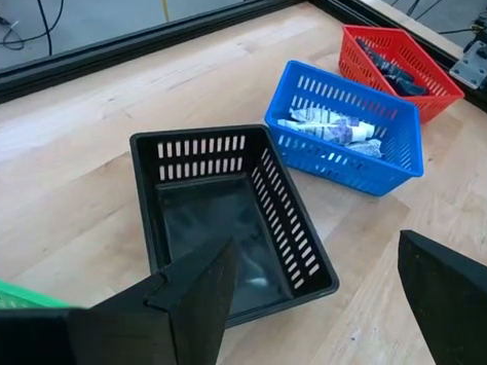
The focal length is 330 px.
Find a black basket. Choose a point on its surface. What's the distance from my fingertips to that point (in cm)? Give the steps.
Where the fingertips would meet: at (316, 241), depth ≈ 11.0 cm
Black basket: at (227, 226), depth ≈ 28.2 cm
Ahead = object depth − fingertip depth = 28.2 − 11.0 = 17.2 cm
Right of the fingertips ≈ -5.9 cm
Down from the fingertips ≈ 1.7 cm
Distance = √(ahead² + right² + down²) = √(17.2² + (-5.9)² + 1.7²) = 18.3 cm
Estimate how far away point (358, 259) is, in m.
0.298
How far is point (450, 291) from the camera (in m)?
0.077
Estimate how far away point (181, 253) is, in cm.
25.8
